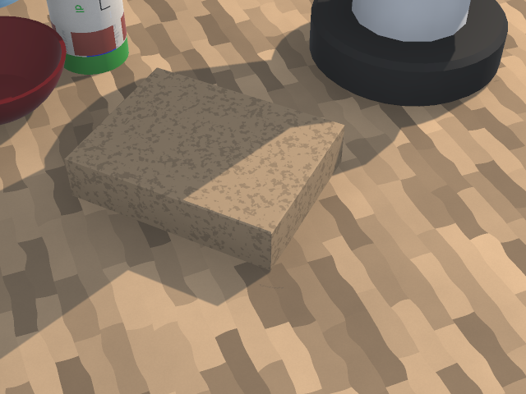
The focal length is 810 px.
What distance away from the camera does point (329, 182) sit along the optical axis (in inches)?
19.51

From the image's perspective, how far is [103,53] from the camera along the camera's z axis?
56.6 centimetres

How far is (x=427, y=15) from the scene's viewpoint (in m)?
0.530

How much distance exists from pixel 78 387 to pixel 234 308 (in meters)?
0.088

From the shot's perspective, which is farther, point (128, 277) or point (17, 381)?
point (128, 277)

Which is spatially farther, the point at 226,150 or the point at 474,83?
the point at 474,83

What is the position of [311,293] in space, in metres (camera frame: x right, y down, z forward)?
(0.026, 0.051, 0.434)

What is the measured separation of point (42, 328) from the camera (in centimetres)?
41.6

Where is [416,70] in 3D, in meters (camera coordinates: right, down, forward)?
(0.099, -0.082, 0.526)

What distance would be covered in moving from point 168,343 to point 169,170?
0.330ft

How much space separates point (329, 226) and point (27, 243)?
0.172 m

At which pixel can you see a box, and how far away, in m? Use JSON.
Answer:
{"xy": [208, 165], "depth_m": 0.460}

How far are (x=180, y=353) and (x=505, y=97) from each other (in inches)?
11.65

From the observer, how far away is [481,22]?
22.08 inches

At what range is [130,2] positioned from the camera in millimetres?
644

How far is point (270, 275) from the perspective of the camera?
443 millimetres

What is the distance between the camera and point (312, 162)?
462mm
